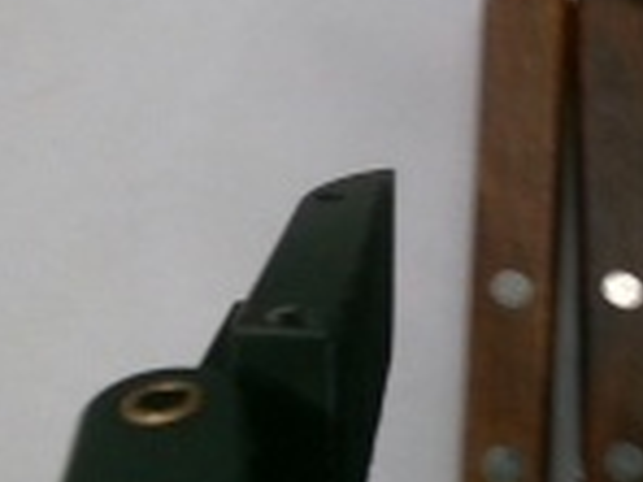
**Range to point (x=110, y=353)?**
17.0 cm.

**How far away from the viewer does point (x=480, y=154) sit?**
15.6 cm.

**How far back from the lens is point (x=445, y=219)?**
16.4 cm.

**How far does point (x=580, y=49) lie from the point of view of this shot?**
15.9 cm.

